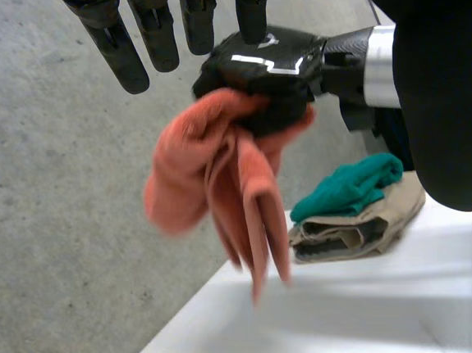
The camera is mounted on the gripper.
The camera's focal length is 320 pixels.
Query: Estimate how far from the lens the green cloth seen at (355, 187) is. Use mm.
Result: 553
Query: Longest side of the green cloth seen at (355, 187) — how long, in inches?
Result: 8.2
